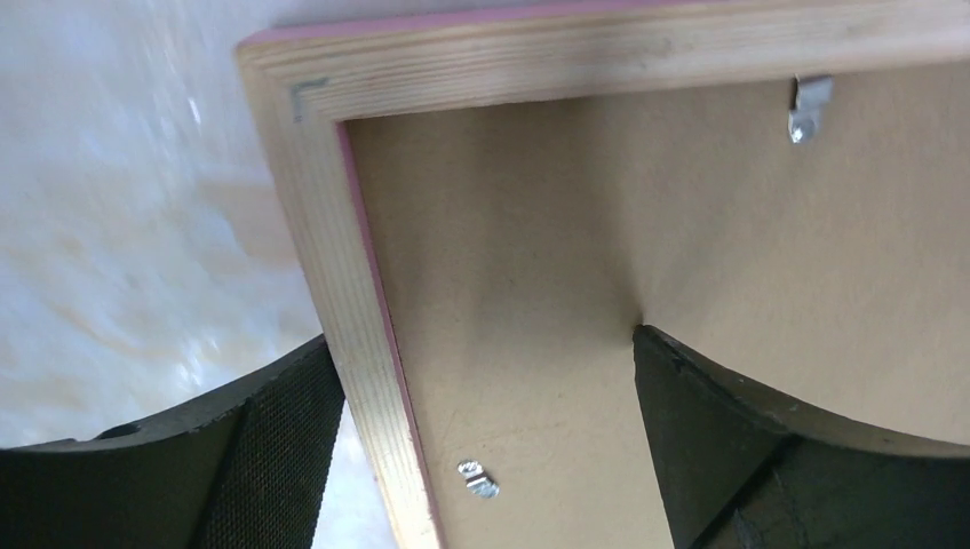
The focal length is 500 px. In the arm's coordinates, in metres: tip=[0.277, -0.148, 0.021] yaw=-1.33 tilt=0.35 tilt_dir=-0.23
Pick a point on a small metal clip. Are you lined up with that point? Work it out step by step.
Small metal clip: at (483, 486)
Going straight down, the gripper lands at: (493, 338)
Error right in the image ≈ -0.004 m
Error up in the image ≈ -0.067 m
Image right, in the arm's axes = (cos(yaw), sin(yaw)) = (cos(-1.33), sin(-1.33)) = (0.238, -0.971)
Image up, in the arm's axes = (-sin(yaw), cos(yaw)) = (0.971, 0.238)
Move = error right × image right + error up × image up = -0.004 × (0.238, -0.971) + (-0.067) × (0.971, 0.238) = (-0.066, -0.012) m
Goal = tip + move = (0.277, -0.148) + (-0.066, -0.012) = (0.211, -0.160) m
Length of the move = √((-0.066)² + (-0.012)²) = 0.067 m
Lined up (within 0.02 m)? 0.067 ≥ 0.02, so no
